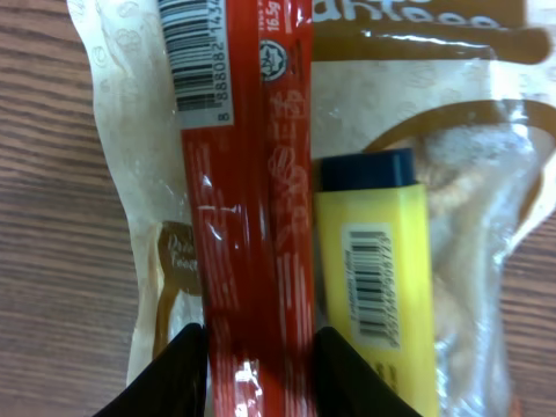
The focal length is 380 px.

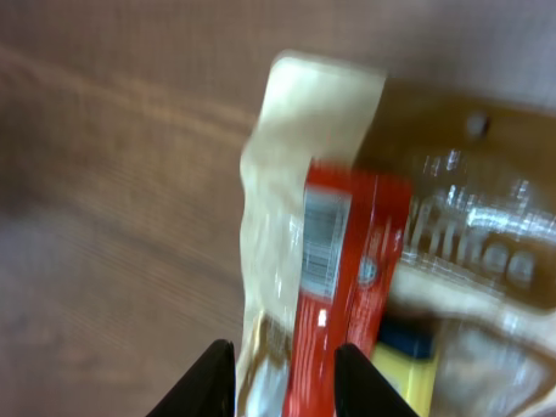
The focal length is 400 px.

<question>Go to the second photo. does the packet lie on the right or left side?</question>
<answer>right</answer>
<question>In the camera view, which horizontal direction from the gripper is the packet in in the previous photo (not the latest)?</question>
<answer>right</answer>
